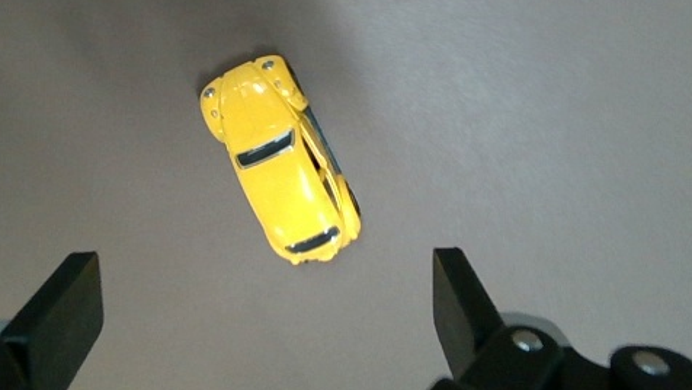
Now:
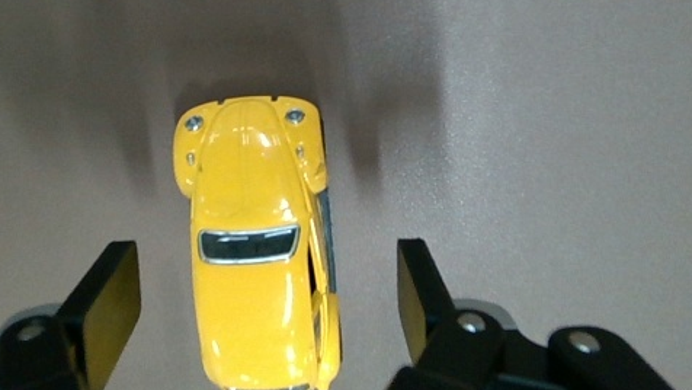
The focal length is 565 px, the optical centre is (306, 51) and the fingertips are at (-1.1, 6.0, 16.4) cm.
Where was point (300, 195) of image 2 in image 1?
[287, 111]
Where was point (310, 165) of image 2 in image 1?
[288, 92]
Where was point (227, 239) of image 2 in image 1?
[252, 152]
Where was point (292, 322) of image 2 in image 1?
[308, 185]
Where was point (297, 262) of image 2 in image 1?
[298, 149]
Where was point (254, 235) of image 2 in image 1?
[268, 144]
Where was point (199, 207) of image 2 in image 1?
[230, 139]
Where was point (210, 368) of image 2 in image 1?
[270, 234]
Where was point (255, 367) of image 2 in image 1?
[297, 221]
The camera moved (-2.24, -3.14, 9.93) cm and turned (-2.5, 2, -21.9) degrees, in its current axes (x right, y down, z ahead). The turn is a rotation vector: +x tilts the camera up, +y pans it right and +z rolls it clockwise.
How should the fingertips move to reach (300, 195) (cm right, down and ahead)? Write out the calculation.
Same point in image 1: (287, 111)
Lens distortion: small
Without the rotation = (287, 111) rotated by (2.5, -2, 21.9) degrees = (251, 72)
Disparity in y = 72 - 195 = -123 px
Pixels from centre = 72 - 51 = 21 px
Depth = (focal length * move down - pixels from centre * move ahead) / disparity = (565 * (-3.14) - 21 * 9.93) / (-123) = (-1774.1 - 208.53) / (-123) = -1982.63 / (-123) = 16.1 cm
Right of the camera = (x - centre x) * depth / focal length = (300 - 306) * 16.1 / 565 = -0.2 cm
Down from the camera = (y - centre y) * depth / focal length = (195 - 51) * 16.1 / 565 = 4.1 cm
From the fingertips = (right, down, depth) - fingertips = (-0.2, 4.1, 16.1) - (-1.1, 6.0, 16.4) = (0.9, -1.9, -0.3) cm
Between the fingers? no
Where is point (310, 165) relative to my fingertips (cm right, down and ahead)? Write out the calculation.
Same point in image 1: (288, 92)
Lens distortion: small
Without the rotation = (288, 92) rotated by (2.5, -2, 21.9) degrees = (259, 55)
Disparity in y = 55 - 165 = -110 px
Pixels from centre = 55 - 51 = 4 px
Depth = (focal length * move down - pixels from centre * move ahead) / disparity = (565 * (-3.14) - 4 * 9.93) / (-110) = (-1774.1 - 39.72) / (-110) = -1813.82 / (-110) = 16.5 cm
Right of the camera = (x - centre x) * depth / focal length = (310 - 306) * 16.5 / 565 = 0.1 cm
Down from the camera = (y - centre y) * depth / focal length = (165 - 51) * 16.5 / 565 = 3.3 cm
From the fingertips = (right, down, depth) - fingertips = (0.1, 3.3, 16.5) - (-1.1, 6.0, 16.4) = (1.2, -2.7, 0.1) cm
Between the fingers? no
